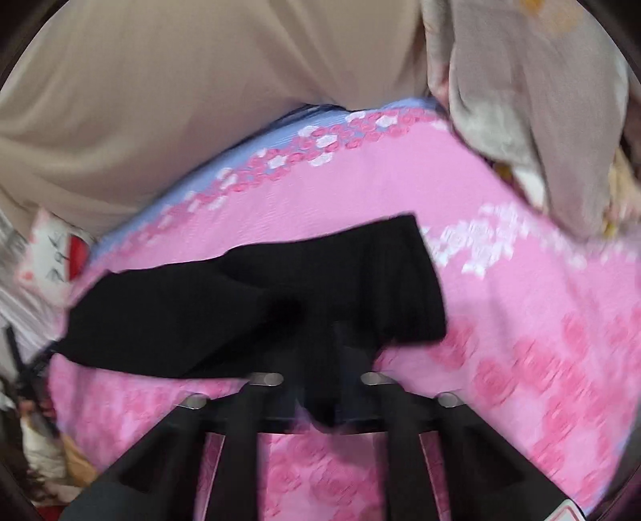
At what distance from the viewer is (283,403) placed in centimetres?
7.3

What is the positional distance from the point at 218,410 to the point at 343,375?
0.046 metres

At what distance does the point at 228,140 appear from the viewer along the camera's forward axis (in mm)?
453

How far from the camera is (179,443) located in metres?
0.047

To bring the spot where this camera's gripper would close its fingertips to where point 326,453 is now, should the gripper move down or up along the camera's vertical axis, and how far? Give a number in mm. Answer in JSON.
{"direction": "down", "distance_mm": 99}

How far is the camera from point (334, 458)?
0.466 feet

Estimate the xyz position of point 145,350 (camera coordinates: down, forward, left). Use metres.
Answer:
(0.108, 0.257, 0.235)

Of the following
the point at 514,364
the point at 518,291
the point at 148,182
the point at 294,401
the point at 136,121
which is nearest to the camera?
the point at 294,401

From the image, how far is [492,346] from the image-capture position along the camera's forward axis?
0.144 m

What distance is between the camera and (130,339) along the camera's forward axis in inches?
10.95

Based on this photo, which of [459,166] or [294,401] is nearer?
[294,401]

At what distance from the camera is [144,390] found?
0.785 ft

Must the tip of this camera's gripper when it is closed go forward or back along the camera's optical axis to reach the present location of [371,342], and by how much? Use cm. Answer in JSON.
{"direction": "forward", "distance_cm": 4.7}

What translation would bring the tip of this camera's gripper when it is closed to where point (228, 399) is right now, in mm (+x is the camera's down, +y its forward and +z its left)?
(7, -59, 32)

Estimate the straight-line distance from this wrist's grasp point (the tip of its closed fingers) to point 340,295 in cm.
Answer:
7.9

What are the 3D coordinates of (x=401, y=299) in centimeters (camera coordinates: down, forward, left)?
(2.3, 18.0, -6.0)

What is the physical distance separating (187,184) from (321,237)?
478mm

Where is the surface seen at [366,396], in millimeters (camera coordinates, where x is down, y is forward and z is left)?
(42, 74, -15)

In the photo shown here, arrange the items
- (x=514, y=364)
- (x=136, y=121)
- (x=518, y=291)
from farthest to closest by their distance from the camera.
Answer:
(x=136, y=121) → (x=518, y=291) → (x=514, y=364)

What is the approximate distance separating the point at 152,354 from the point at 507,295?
0.386 m

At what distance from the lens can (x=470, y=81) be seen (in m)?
0.210

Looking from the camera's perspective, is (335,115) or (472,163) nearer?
(472,163)

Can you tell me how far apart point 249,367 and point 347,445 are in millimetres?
106

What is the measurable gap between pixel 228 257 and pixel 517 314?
291mm

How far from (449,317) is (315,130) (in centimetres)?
40.3

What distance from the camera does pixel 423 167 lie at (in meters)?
0.275

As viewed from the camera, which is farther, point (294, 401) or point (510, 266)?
point (510, 266)
